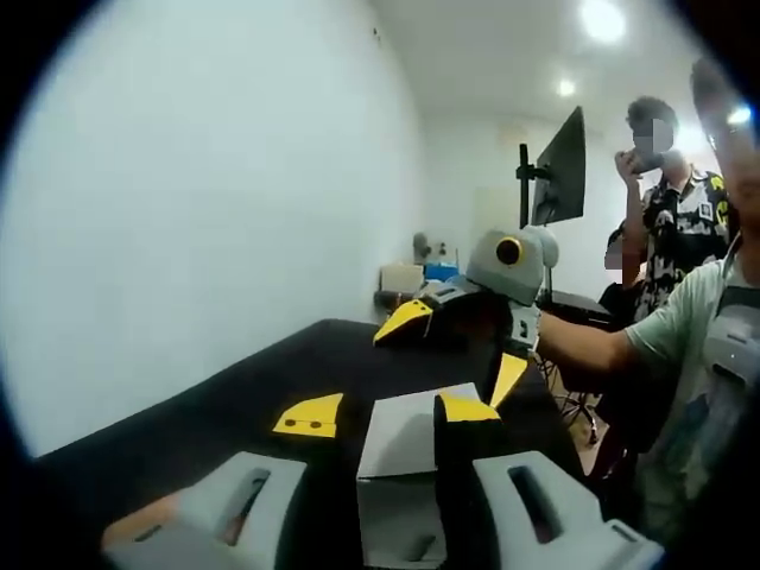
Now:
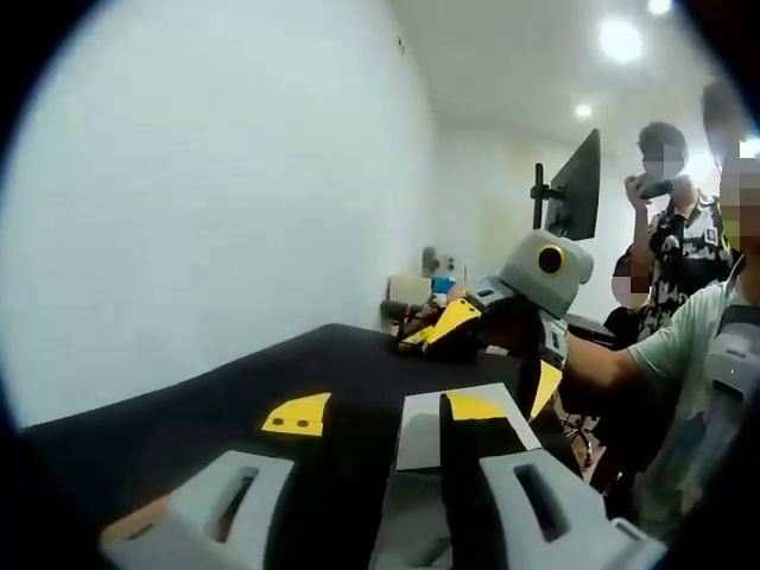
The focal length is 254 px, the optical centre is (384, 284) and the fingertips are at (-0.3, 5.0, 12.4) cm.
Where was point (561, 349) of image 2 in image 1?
[529, 338]
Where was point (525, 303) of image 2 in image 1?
[493, 295]
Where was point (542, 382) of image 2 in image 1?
[501, 375]
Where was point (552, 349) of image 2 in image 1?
[518, 339]
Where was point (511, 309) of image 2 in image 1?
[477, 303]
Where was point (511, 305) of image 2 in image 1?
[475, 299]
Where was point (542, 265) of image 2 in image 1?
[501, 258]
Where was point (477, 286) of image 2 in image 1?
[439, 286]
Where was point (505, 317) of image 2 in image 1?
[470, 311]
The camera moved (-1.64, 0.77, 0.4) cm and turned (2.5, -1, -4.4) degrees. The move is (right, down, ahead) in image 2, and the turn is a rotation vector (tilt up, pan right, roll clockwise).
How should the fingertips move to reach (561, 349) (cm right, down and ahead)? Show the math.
Same point in image 1: (529, 338)
Lens distortion: too large to triangulate
Depth by eye: about 16.6 cm
Right of the camera: about 14.5 cm
Down from the camera: about 5.3 cm
Offset = (right, down, depth) - fingertips = (14.5, 5.3, 16.6) - (-0.3, 5.0, 12.4) = (14.8, 0.3, 4.2) cm
Between the fingers? no
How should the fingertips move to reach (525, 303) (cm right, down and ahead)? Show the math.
Same point in image 1: (493, 295)
Lens distortion: too large to triangulate
Depth by eye: about 22.0 cm
Right of the camera: about 13.8 cm
Down from the camera: about 1.8 cm
Offset = (right, down, depth) - fingertips = (13.8, 1.8, 22.0) - (-0.3, 5.0, 12.4) = (14.1, -3.2, 9.6) cm
Between the fingers? no
